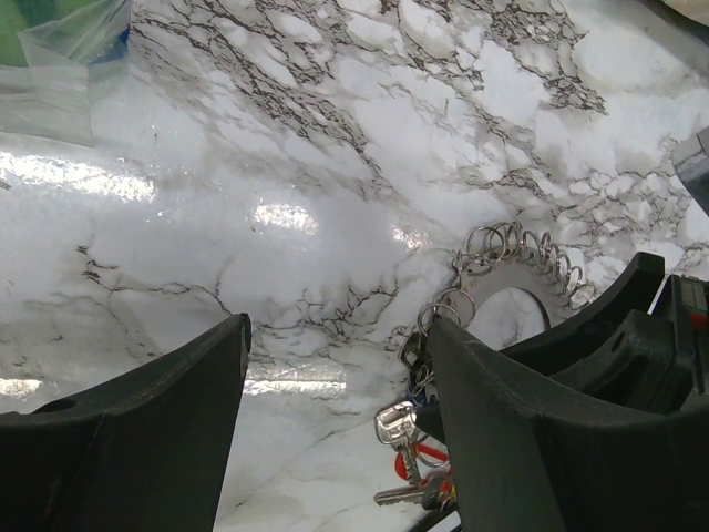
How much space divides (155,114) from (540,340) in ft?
0.65

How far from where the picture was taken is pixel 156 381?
0.09m

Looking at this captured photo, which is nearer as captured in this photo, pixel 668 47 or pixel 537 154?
pixel 537 154

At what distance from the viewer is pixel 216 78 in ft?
0.60

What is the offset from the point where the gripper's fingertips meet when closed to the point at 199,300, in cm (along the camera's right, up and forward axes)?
(-6.2, 0.6, 3.9)

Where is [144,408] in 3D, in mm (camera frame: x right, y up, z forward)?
(-38, -25, 77)

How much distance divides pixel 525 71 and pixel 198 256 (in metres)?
0.23

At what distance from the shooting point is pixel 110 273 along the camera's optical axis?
0.17m

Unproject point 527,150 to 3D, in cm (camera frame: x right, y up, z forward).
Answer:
(10.9, 7.8, 27.7)

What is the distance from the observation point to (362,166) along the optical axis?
0.22 metres

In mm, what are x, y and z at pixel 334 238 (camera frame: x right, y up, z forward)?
(-12, 16, 216)

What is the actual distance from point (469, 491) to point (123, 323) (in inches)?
5.68

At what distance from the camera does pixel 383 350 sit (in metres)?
0.24

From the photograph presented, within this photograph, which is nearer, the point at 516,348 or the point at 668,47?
the point at 516,348

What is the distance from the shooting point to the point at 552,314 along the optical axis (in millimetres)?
301

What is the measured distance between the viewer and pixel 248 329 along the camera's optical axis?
153 millimetres

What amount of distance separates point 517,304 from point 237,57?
217 millimetres

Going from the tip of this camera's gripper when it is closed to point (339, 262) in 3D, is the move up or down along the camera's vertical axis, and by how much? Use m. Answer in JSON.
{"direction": "up", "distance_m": 0.023}

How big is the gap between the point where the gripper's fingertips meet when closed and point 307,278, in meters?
0.07

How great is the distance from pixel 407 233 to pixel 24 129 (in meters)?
0.17

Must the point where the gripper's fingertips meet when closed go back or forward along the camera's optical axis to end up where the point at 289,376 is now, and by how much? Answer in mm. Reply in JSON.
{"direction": "forward", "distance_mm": 62}

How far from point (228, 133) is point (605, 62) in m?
0.28

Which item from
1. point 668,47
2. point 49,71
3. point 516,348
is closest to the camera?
point 49,71

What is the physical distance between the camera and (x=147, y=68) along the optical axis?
170mm

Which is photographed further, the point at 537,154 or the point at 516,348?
the point at 537,154

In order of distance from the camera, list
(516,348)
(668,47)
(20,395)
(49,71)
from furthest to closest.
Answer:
(668,47) → (516,348) → (20,395) → (49,71)

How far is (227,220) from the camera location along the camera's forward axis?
0.19 m
